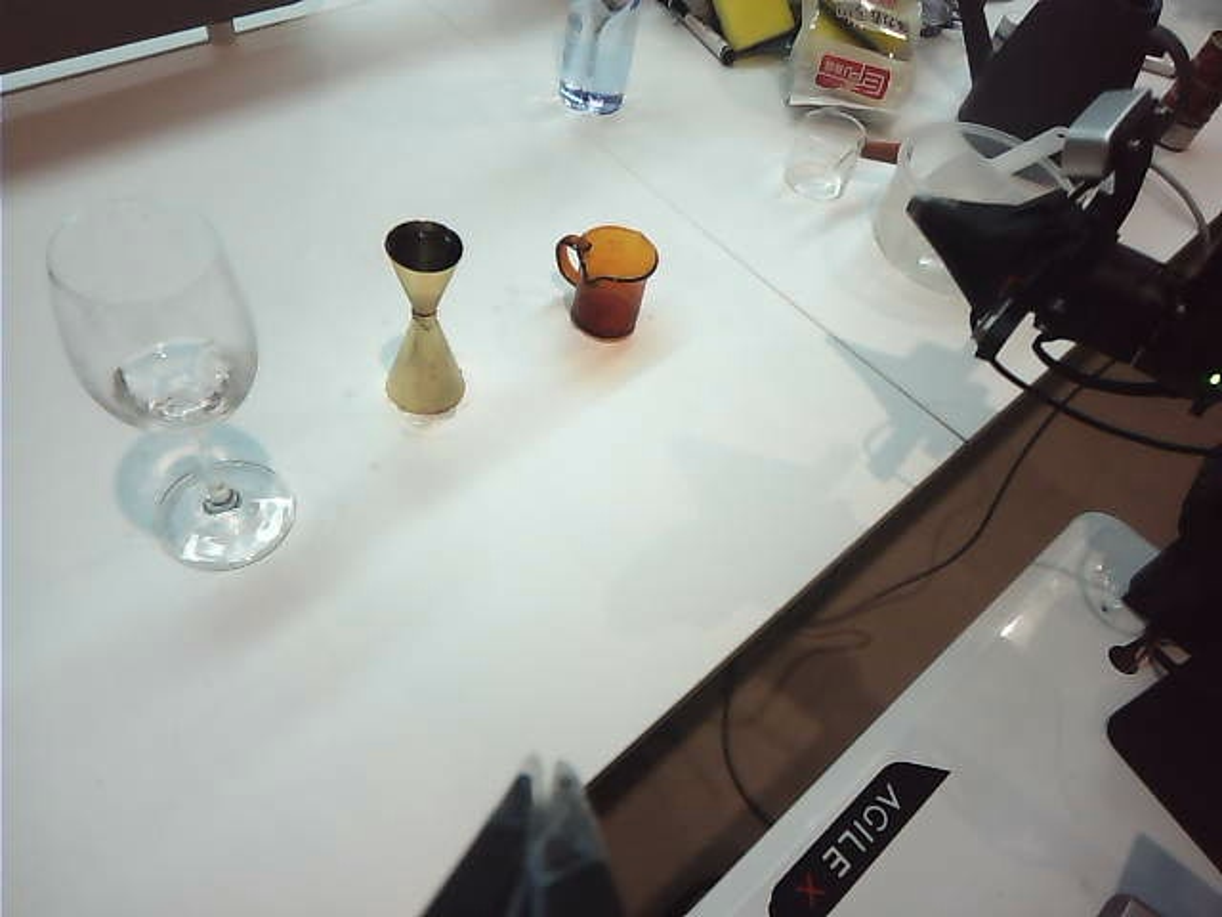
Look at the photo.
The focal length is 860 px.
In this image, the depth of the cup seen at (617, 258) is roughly 63 cm.
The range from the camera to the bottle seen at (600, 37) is 76 cm.
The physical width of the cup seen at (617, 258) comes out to 6 cm.
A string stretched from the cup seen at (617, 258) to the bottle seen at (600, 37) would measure 25 cm.
